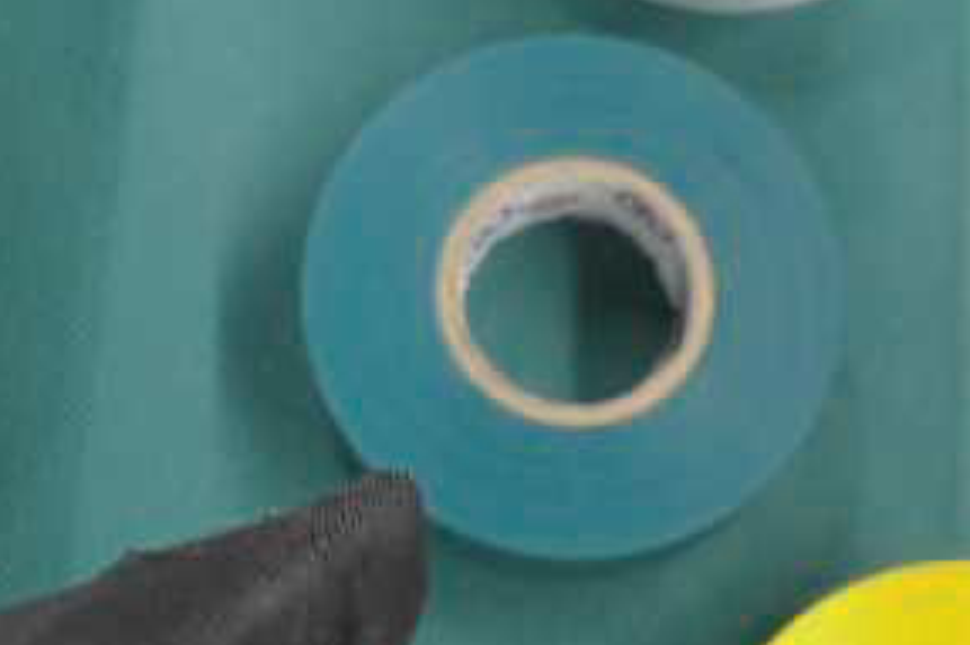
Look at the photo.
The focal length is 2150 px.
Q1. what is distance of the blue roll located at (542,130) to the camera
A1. 291 mm

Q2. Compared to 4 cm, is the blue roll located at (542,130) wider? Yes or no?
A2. yes

